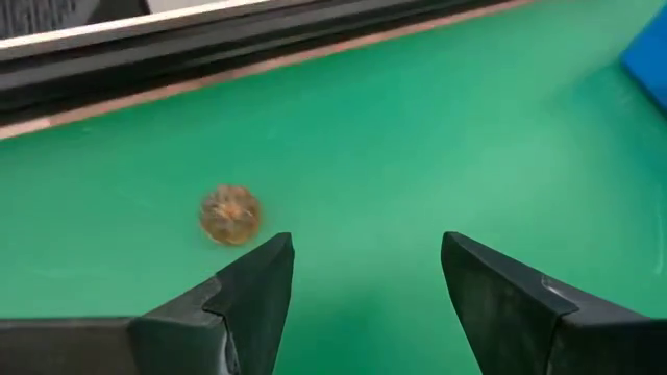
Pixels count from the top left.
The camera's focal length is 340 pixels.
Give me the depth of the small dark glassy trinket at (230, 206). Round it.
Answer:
Estimated at 6 in.
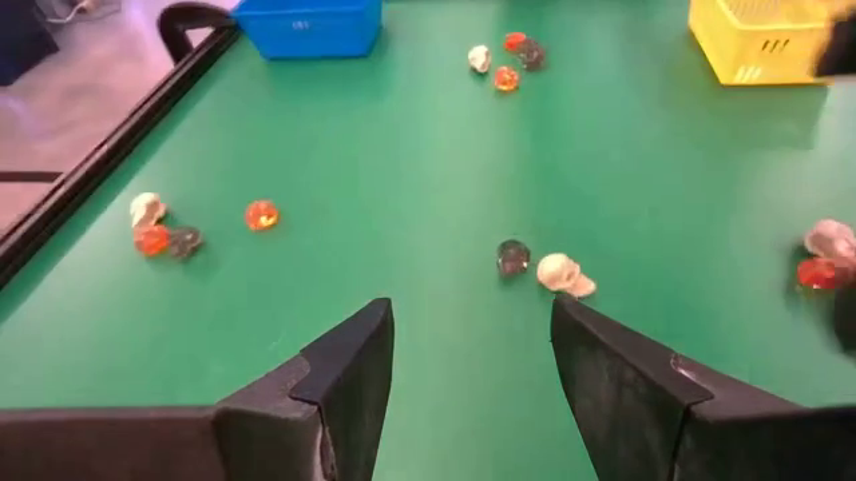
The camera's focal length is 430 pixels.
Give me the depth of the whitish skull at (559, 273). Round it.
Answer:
Estimated at 10 in.
